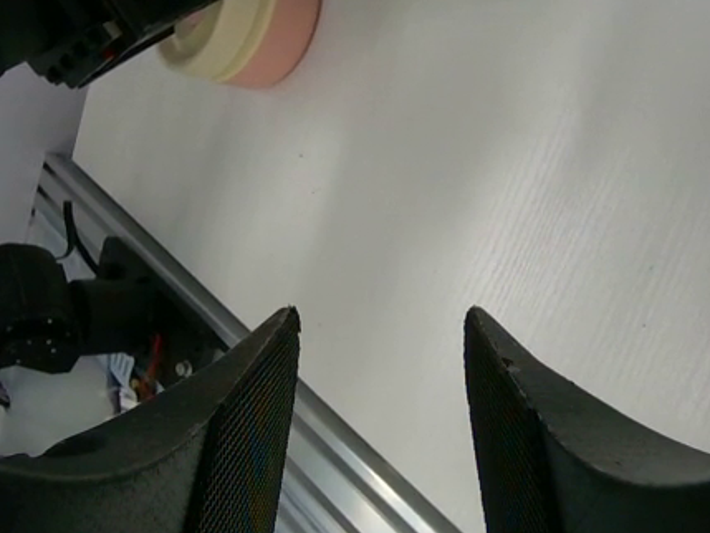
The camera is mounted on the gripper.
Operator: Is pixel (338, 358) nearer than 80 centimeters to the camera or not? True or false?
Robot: True.
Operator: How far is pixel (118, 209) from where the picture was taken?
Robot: Roughly 63.8 centimeters from the viewpoint.
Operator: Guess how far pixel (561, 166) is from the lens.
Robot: I'd estimate 30.4 centimeters.
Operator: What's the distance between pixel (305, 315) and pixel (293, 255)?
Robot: Just about 4.2 centimeters.
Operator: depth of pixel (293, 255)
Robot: Around 44.7 centimeters.
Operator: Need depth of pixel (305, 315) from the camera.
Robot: Approximately 43.7 centimeters.
